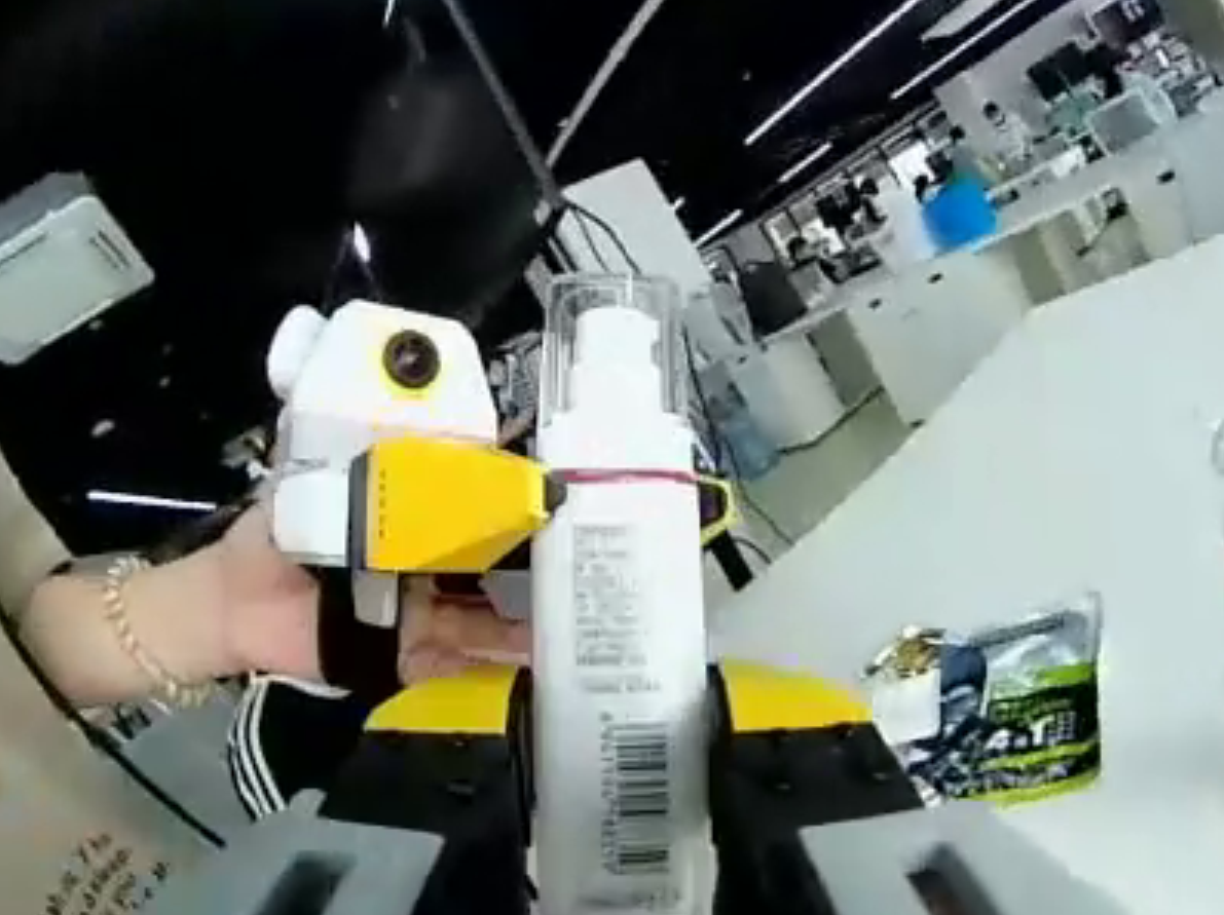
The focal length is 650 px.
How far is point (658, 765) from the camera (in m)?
0.089
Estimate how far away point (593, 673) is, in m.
0.098
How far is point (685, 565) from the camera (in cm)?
10.8
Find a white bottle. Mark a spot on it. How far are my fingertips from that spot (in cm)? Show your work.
Where the fingertips would meet: pixel (674, 643), depth ≈ 12.8 cm
White bottle: pixel (615, 559), depth ≈ 10.8 cm
Forward = object depth − fingertip depth = 10.8 − 12.8 = -2.0 cm
Right of the fingertips ≈ -1.2 cm
Down from the fingertips ≈ -2.5 cm
Straight-line distance = √(forward² + right² + down²) = √((-2.0)² + (-1.2)² + (-2.5)²) = 3.4 cm
